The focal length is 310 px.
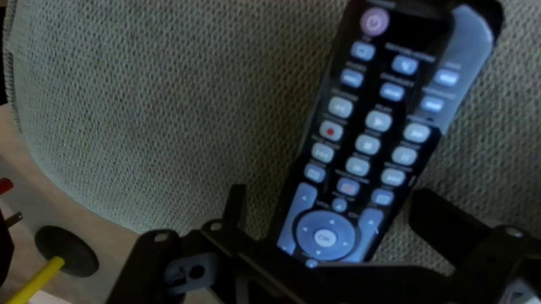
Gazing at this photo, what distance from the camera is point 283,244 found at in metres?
0.146

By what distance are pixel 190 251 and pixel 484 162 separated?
0.436 ft

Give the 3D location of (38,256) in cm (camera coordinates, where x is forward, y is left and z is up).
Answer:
(179.3, 135.3, -59.3)

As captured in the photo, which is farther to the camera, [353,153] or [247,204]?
[247,204]

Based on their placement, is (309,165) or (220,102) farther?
(220,102)

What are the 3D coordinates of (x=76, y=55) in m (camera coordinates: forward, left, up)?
(0.164, 0.104, 0.052)

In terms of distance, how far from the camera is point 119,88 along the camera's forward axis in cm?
16.4

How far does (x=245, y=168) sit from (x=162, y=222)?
7.9 centimetres

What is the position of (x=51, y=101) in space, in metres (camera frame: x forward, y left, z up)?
(0.179, 0.128, 0.030)

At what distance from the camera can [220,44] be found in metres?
0.149

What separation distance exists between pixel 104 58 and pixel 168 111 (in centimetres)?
4.3

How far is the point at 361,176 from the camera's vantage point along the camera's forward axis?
0.403ft

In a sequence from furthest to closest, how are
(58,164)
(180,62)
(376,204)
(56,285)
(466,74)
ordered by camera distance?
1. (56,285)
2. (58,164)
3. (180,62)
4. (376,204)
5. (466,74)

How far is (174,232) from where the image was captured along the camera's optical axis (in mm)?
112

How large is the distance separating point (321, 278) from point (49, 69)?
182 millimetres

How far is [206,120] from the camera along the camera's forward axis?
0.522 ft

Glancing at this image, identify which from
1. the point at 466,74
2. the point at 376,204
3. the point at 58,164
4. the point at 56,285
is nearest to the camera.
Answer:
the point at 466,74

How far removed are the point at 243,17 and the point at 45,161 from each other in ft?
0.563

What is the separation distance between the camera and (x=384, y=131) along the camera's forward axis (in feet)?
0.373

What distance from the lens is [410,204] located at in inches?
6.20

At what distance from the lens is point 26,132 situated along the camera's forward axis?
21.2 cm

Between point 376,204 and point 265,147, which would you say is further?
point 265,147

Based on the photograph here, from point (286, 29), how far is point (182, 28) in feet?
0.168
